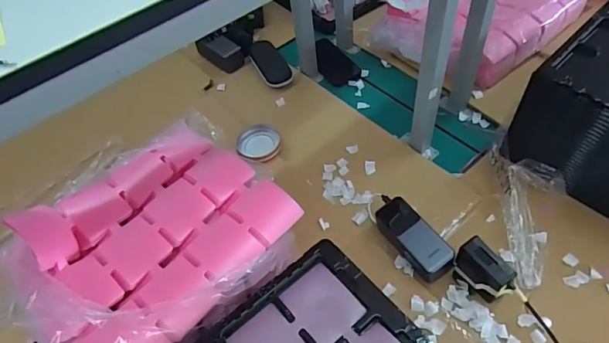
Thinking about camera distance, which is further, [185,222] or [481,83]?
[481,83]

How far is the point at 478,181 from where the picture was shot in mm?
784

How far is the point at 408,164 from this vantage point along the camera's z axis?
81.7cm

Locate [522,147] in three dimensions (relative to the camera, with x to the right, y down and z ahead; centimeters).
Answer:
(36.4, -4.1, 72.3)

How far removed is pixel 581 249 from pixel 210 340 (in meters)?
0.58

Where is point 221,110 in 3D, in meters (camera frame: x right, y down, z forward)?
(-0.185, -0.137, 0.962)

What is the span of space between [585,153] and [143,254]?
2.217 ft

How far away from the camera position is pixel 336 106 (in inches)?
36.83

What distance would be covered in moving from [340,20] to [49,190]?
75.1 centimetres

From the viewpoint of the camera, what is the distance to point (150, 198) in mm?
674

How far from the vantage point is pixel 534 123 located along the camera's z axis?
69.3cm

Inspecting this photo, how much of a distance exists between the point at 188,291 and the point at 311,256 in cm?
16.6

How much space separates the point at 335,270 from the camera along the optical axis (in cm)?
56.5

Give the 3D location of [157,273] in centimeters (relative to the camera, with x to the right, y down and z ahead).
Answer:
(-20.2, 14.0, 59.1)

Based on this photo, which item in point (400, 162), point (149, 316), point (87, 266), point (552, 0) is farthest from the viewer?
point (552, 0)

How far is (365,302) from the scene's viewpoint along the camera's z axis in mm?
538

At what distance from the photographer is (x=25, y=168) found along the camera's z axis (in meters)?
0.97

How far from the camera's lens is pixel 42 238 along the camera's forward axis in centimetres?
59.3

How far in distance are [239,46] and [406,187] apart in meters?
0.55

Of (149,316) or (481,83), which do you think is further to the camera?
(481,83)

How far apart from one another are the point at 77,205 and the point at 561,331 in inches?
29.33

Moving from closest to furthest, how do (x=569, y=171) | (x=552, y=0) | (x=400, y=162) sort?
(x=569, y=171)
(x=400, y=162)
(x=552, y=0)
